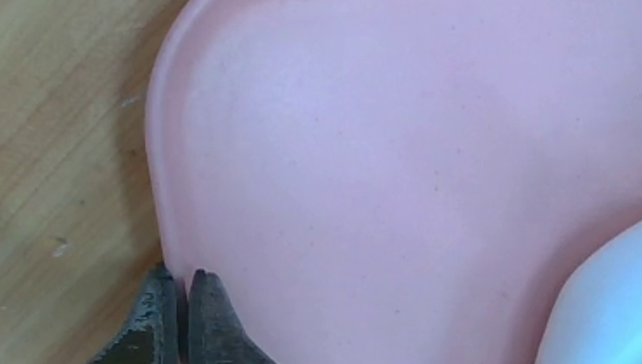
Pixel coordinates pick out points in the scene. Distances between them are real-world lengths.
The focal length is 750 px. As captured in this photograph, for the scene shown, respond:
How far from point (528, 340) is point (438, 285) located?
0.029 meters

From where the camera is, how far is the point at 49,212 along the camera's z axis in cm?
14.2

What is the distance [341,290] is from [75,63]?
0.074m

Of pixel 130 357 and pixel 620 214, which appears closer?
pixel 130 357

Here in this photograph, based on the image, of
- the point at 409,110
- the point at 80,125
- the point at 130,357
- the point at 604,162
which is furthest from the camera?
the point at 604,162

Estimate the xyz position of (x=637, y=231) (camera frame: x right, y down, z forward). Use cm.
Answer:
(7.0, 1.1, 18.3)

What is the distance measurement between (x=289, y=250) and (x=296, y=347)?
0.022 m

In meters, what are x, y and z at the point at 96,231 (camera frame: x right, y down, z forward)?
(-0.045, 0.010, 0.146)

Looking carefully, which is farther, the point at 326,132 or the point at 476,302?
the point at 476,302

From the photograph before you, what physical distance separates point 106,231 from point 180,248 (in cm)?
1.5

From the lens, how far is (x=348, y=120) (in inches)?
6.34

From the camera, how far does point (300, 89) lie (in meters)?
0.156

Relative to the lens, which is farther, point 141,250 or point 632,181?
point 632,181

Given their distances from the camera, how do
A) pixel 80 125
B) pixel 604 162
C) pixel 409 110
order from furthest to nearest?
1. pixel 604 162
2. pixel 409 110
3. pixel 80 125

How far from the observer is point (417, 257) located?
0.172 metres

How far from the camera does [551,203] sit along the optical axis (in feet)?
0.603

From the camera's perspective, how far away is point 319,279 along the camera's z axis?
0.537 feet

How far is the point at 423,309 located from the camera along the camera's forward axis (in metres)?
0.175

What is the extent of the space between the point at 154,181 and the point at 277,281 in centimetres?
3.5

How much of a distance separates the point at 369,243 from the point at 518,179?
0.126 feet

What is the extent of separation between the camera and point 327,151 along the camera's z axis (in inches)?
6.31

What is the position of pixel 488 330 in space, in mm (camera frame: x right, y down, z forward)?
(38, 35, 183)

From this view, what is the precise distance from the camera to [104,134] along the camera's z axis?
144 mm
